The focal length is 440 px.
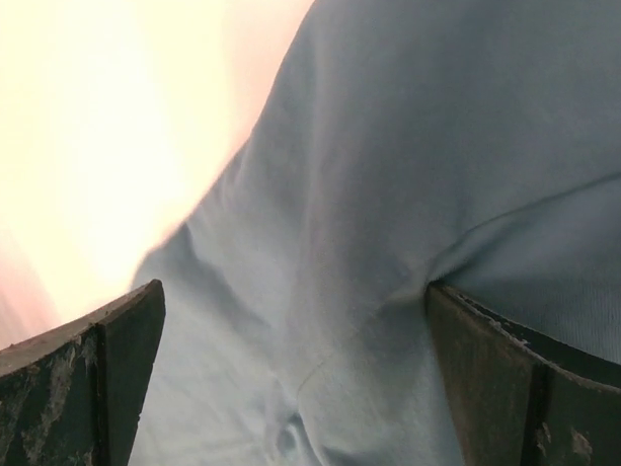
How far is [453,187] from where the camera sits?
12.8 cm

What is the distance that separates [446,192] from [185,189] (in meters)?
0.121

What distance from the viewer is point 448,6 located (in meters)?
0.114

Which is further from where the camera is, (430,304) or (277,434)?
(277,434)

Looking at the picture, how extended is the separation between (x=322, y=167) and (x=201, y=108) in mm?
66

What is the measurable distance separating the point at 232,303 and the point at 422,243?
0.101 m

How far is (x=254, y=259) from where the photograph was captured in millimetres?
186

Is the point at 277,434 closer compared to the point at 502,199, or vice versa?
the point at 502,199

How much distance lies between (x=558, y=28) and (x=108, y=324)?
0.428 feet

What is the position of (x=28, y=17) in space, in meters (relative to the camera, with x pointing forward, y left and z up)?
(0.231, 0.151, 0.116)

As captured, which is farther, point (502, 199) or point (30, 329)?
point (30, 329)

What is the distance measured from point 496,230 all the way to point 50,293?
0.323 meters

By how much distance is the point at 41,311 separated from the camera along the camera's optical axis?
0.348 m

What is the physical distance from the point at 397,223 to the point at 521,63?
0.056 metres

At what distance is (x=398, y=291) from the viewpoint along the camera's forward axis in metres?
0.146

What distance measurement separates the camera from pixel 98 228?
0.257 meters

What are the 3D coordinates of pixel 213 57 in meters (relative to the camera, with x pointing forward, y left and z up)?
(0.169, 0.038, 0.068)

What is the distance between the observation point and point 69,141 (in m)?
0.246

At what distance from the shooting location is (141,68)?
0.193m

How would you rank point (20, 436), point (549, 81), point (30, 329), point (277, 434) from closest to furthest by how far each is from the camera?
point (20, 436), point (549, 81), point (277, 434), point (30, 329)

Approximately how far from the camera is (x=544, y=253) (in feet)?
0.397

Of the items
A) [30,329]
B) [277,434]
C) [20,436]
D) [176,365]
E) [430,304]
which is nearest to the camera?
[20,436]

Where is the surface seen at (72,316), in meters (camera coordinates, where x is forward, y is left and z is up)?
(0.316, 0.173, -0.061)
